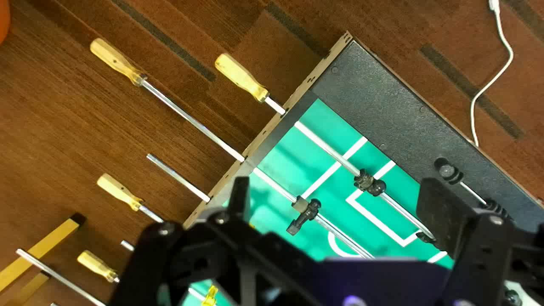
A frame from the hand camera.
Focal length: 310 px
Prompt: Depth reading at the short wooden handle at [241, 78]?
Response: 2.0 feet.

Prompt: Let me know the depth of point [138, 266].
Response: 0.3 feet.

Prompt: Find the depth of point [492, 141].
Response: 4.6 feet.

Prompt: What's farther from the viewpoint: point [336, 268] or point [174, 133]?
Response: Point [174, 133].

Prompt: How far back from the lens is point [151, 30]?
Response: 4.9 feet.

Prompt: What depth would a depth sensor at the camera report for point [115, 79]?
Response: 5.3 feet.

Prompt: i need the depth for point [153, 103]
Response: 5.3 feet.

